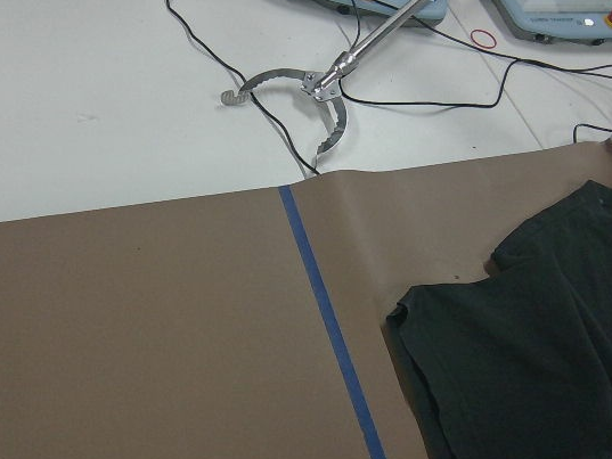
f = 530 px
The range offset of the surface at x=70, y=33 beyond the surface at x=176, y=279 is 0.264m.
The z-distance from the camera to the surface at x=14, y=316 is 0.357m.
The surface at x=151, y=155 sits 0.583m from the camera.
Looking at the surface at x=222, y=396 and the surface at x=194, y=119, the camera sits closer to the surface at x=222, y=396.
The distance of the surface at x=223, y=369 from the surface at x=176, y=279 is about 0.078m.
Looking through the camera, the surface at x=223, y=369 is about 0.367m away.
The surface at x=151, y=155 and the surface at x=14, y=316 sit about 0.269m from each other.
